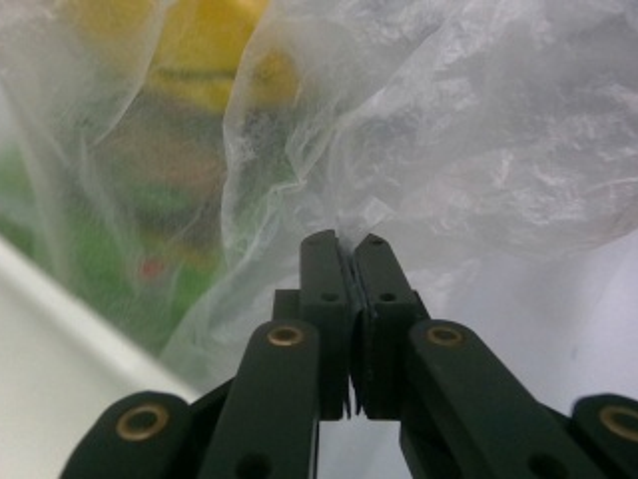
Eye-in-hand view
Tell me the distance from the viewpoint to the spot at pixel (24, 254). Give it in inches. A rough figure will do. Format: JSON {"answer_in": 7}
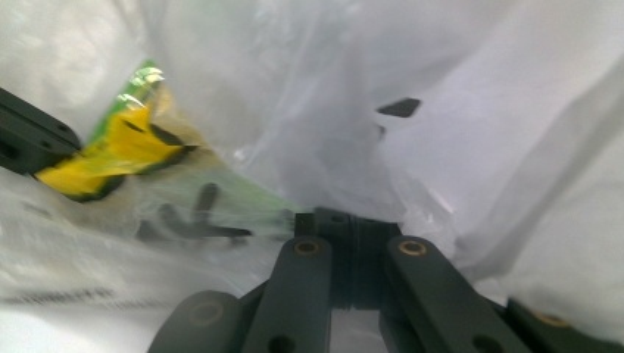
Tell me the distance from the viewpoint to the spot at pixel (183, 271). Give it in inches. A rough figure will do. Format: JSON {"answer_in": 4}
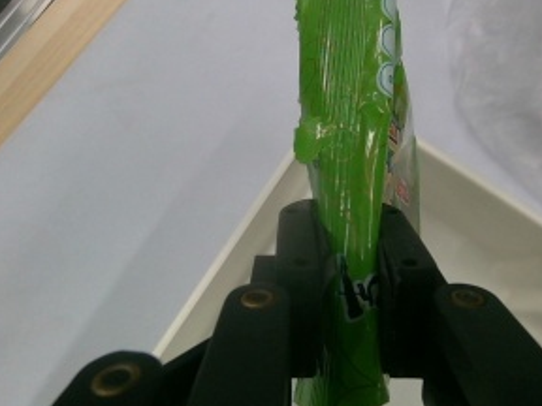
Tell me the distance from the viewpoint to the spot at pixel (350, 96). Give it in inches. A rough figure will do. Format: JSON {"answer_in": 3}
